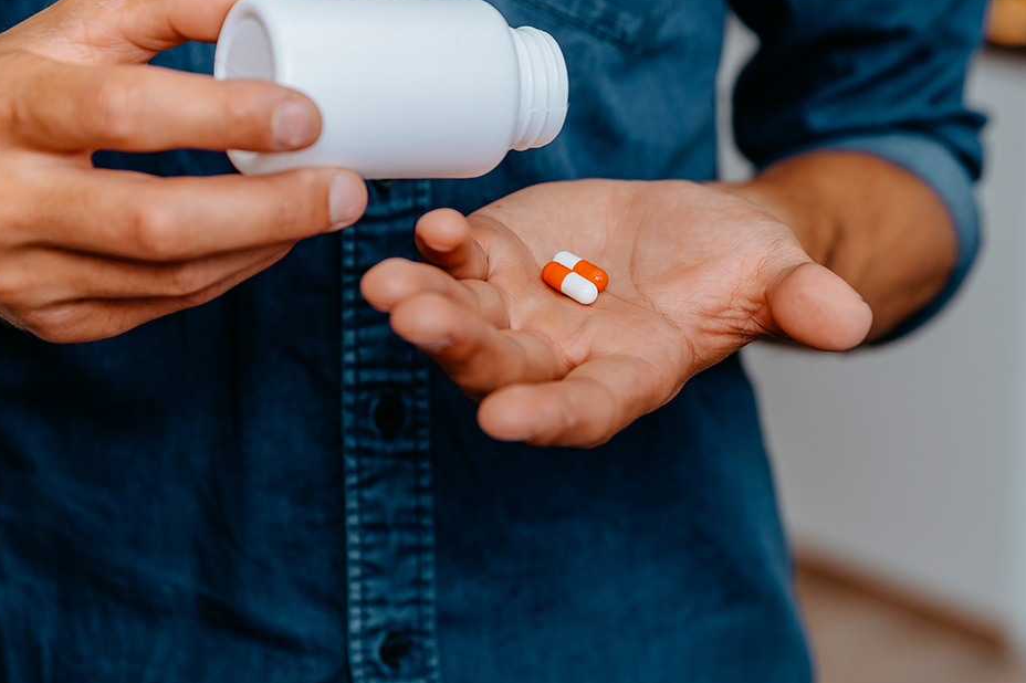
the depth at the white pill bottle at pixel x=398, y=82? Measure in m.
Answer:
Roughly 0.605m
